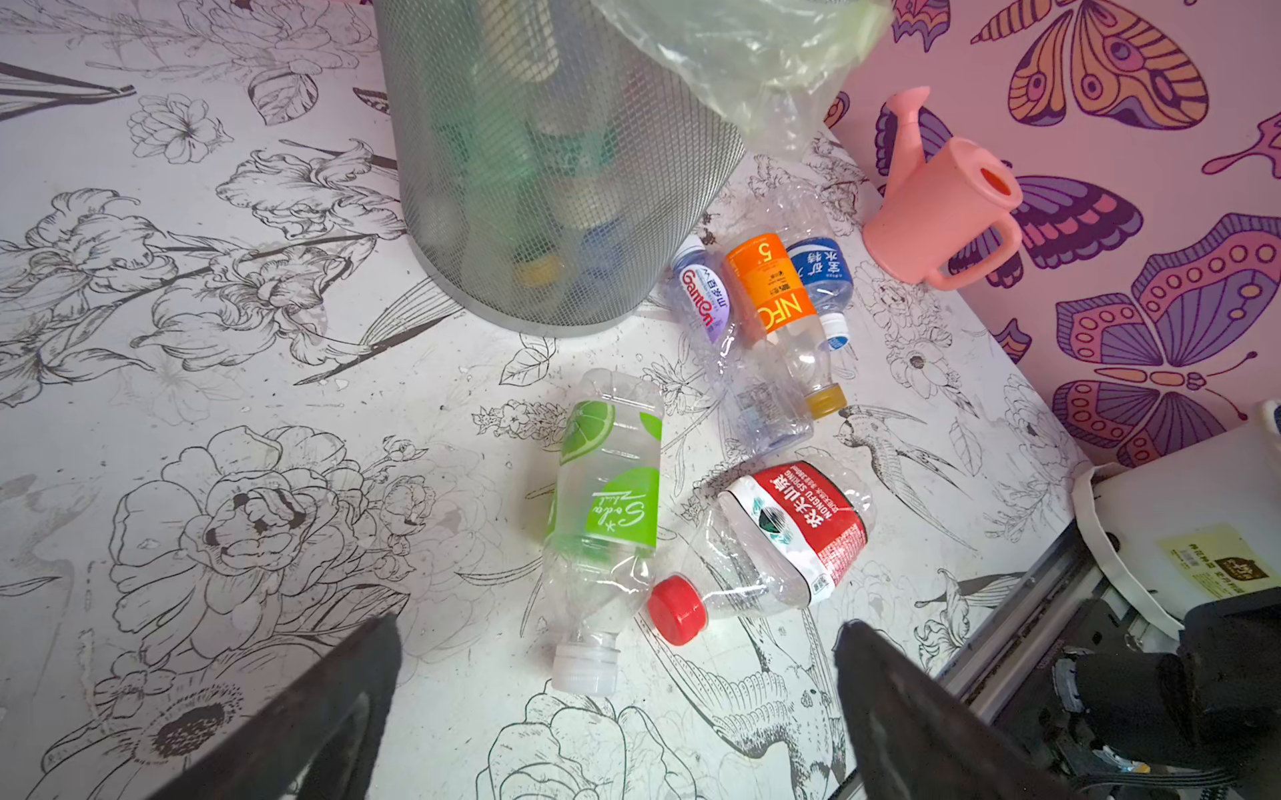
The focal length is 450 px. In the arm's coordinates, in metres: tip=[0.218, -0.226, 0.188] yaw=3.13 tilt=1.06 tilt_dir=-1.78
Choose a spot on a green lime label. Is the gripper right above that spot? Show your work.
Green lime label: pixel (624, 504)
Going straight down, the gripper lands at: (505, 671)
Offset right in the picture ~ 0.045 m
Offset up in the picture ~ 0.072 m
Picture right, in the arm's axes = (cos(yaw), sin(yaw)) = (cos(3.13), sin(3.13)) = (-1.000, 0.012)
Picture up, in the arm's axes = (-sin(yaw), cos(yaw)) = (-0.012, -1.000)
Move = offset right * picture right + offset up * picture up = 0.045 * (-1.000, 0.012) + 0.072 * (-0.012, -1.000) = (-0.046, -0.071) m
Goal = tip + move = (0.218, -0.226) + (-0.046, -0.071) = (0.172, -0.297) m
Distance to move = sqrt((-0.046)**2 + (-0.071)**2) = 0.085 m
Lined up (within 0.02 m)? 0.085 >= 0.02, so no
